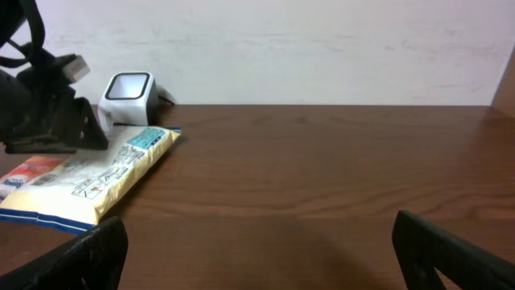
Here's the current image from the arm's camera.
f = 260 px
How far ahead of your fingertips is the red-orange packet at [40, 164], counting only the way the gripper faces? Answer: about 238 mm
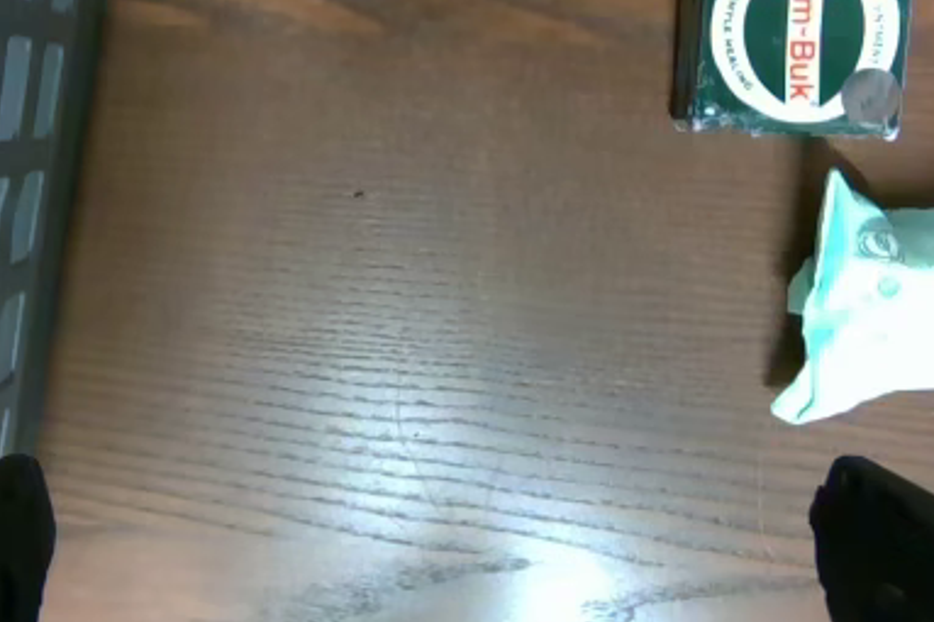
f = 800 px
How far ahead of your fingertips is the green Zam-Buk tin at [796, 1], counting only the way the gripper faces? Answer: about 166 mm
